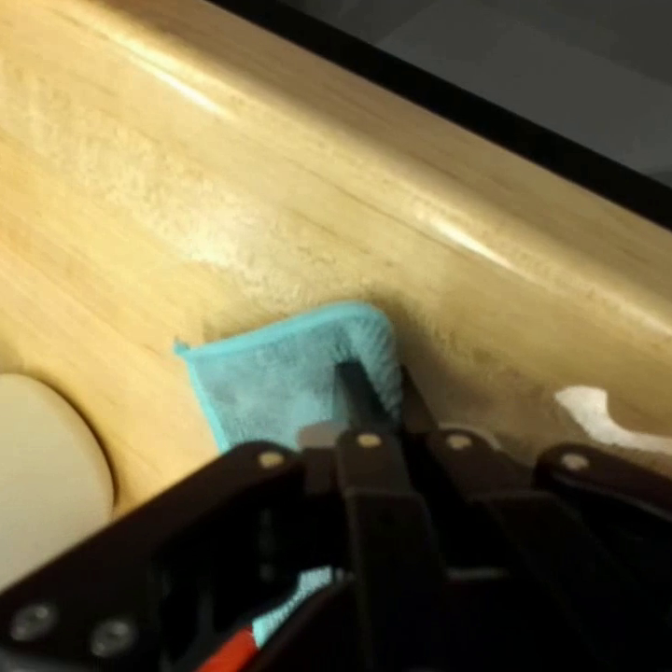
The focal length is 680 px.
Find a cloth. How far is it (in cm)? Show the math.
Location: (262, 374)
Opposite edges: (280, 322), (308, 425)
Apparent span = √((308 - 280)² + (425 - 322)²) = 107 px
True span ≈ 2.8 cm
Distance from the camera = focal length · true span / apparent span = 680 · 2.8 / 107 = 17.8 cm
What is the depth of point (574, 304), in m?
0.13
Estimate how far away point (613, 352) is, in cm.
13.3
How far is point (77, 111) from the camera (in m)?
0.20
